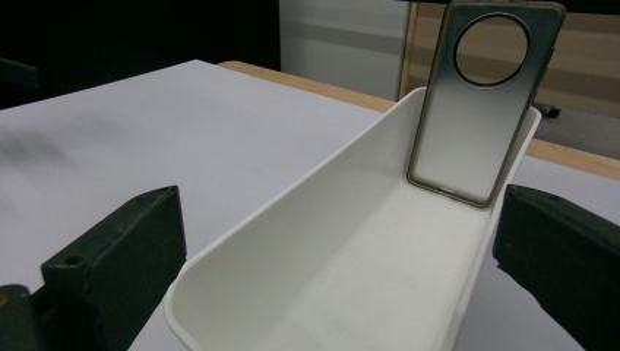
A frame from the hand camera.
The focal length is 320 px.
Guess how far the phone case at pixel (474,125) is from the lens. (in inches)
Looks like 10.9 inches.
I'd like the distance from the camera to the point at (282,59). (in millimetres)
Estimated at 1916 millimetres.
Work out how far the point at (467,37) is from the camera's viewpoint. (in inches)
The camera is 51.8 inches from the point at (467,37).
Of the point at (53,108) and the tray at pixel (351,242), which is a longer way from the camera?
That's the point at (53,108).
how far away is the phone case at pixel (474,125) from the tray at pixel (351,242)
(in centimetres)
About 14.9 centimetres apart.
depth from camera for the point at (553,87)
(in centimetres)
It's roughly 120.1 centimetres from the lens.
